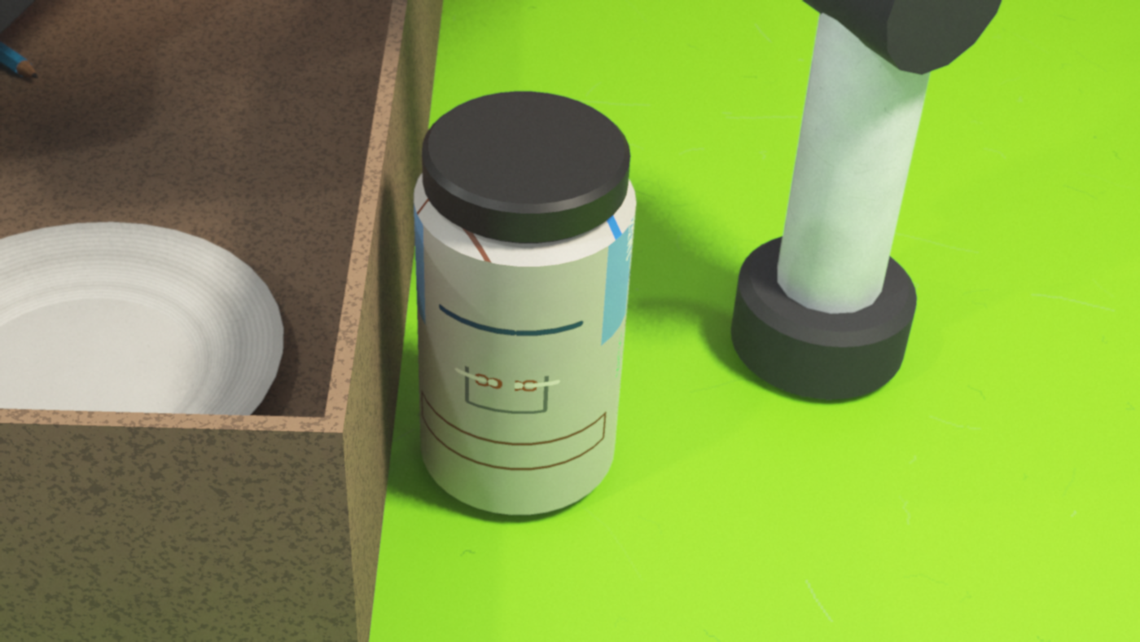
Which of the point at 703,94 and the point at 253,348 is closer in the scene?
the point at 253,348

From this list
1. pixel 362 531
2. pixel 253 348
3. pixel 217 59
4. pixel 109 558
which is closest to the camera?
pixel 109 558

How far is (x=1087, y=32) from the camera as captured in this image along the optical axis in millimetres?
833

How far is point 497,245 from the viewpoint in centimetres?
48.1

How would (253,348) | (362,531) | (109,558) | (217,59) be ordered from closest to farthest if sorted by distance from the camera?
(109,558)
(362,531)
(253,348)
(217,59)

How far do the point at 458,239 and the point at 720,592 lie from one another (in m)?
0.15

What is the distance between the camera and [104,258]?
636 millimetres

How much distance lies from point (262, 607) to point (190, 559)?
0.03 m

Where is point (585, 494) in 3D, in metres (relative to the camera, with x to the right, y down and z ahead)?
(0.005, 0.061, 0.561)

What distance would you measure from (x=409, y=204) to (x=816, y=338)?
17.2 cm

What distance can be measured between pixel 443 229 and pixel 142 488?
0.395 ft

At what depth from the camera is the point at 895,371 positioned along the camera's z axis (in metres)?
0.62

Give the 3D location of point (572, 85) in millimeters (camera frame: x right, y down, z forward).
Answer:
(1, -115, 774)

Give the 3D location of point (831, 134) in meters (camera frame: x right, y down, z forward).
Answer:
(0.091, -0.065, 0.550)

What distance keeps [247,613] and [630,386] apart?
19.6cm

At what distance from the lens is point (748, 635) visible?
525mm

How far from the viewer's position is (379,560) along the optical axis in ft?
1.78

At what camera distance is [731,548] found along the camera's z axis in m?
0.55

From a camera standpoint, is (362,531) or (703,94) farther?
(703,94)

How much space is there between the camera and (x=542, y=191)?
475 millimetres

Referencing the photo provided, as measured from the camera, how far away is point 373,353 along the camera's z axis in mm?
501

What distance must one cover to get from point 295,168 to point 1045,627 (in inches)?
14.72

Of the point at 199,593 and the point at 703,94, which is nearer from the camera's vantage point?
the point at 199,593
